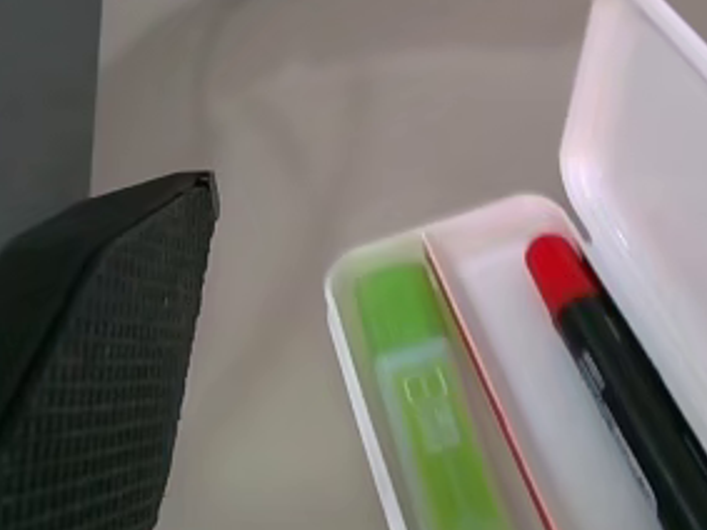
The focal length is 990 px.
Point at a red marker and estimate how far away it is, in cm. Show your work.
Location: (695, 511)
Edges: (613, 430), (671, 400)
Apparent span = √((671 − 613)² + (430 − 400)²) = 65 px
Real span ≈ 1.8 cm
Depth = focal length × real span / apparent span = 990 × 1.8 / 65 = 27.4 cm
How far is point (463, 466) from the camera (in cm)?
27.2
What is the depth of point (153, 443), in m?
0.081
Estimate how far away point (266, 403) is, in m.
0.318
